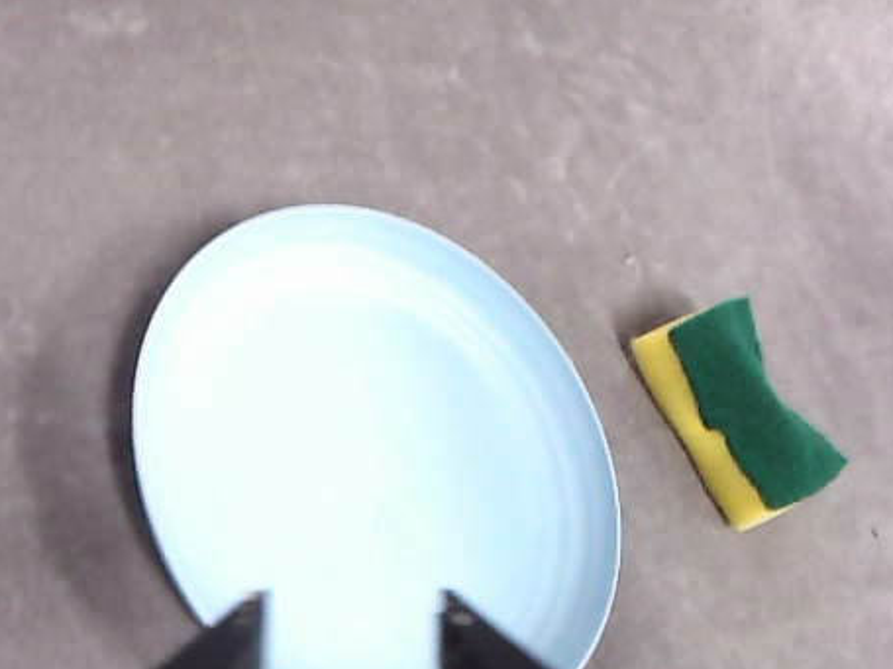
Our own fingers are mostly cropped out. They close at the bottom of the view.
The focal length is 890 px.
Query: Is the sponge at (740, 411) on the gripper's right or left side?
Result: Right.
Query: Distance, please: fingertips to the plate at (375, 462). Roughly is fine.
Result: 9 inches.
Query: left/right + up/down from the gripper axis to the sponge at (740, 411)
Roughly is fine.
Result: Right by 7 inches, down by 2 inches.
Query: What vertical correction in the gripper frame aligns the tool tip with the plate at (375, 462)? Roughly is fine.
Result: Down by 2 inches.
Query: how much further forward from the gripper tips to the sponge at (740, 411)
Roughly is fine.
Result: 11 inches.
